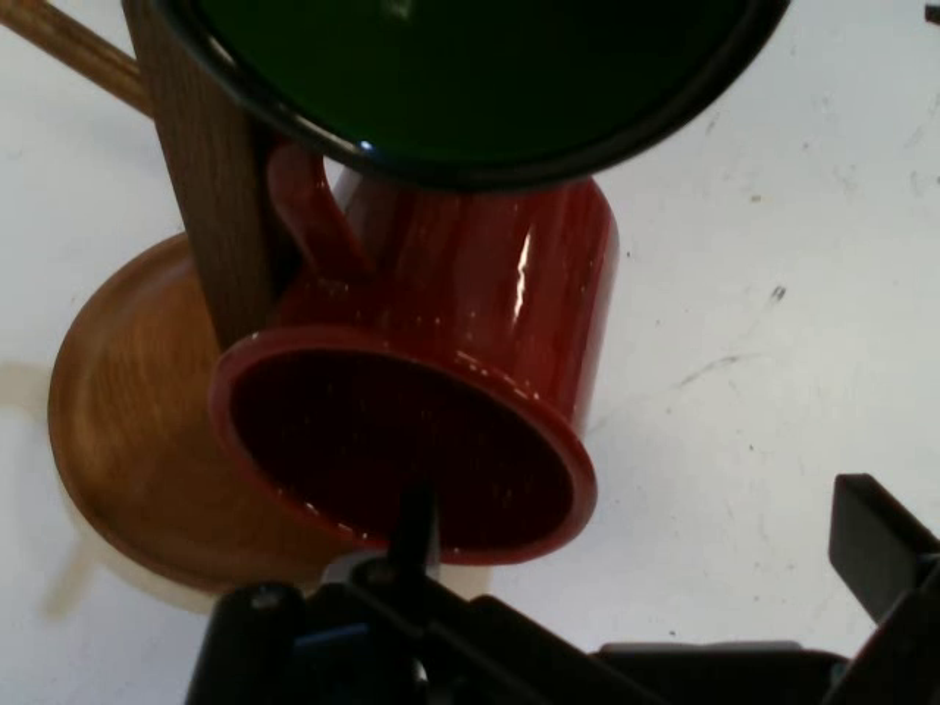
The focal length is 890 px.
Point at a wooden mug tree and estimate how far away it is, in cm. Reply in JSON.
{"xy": [144, 473], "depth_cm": 29.2}
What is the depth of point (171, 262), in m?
0.323
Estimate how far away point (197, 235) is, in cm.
22.0
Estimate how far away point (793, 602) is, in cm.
30.1
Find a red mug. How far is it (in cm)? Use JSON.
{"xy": [429, 348], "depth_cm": 18.9}
